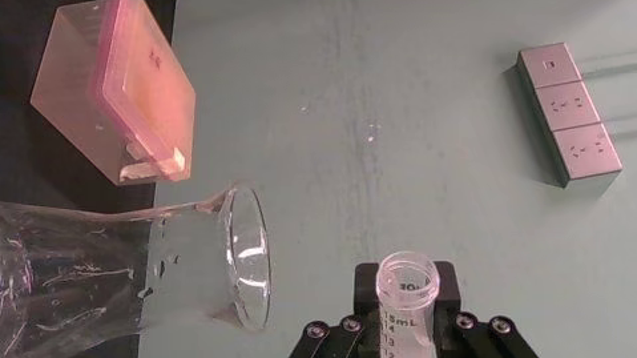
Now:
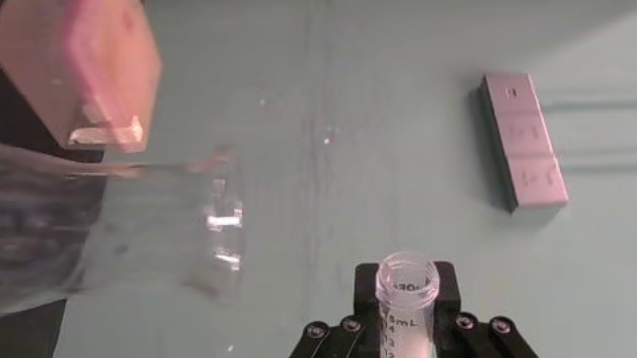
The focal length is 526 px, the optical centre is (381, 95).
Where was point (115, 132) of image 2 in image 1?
[159, 165]
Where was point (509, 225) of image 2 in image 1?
[563, 200]
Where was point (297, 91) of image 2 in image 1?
[335, 93]
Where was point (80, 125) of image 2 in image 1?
[127, 163]
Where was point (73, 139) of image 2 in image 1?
[123, 175]
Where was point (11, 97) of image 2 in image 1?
[61, 146]
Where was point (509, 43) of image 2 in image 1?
[541, 14]
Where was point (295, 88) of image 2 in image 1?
[333, 91]
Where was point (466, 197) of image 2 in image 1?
[516, 176]
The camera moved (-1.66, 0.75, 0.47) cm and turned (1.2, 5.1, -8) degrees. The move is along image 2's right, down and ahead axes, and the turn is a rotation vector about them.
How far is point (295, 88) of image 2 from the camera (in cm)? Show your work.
In image 1: (333, 91)
Lens distortion: small
Without the rotation = (333, 91) rotated by (-1.2, -5.1, 8) degrees = (286, 92)
Parallax in x = 286 - 295 = -9 px, too small to triangulate
Depth by eye ~ 92.2 cm
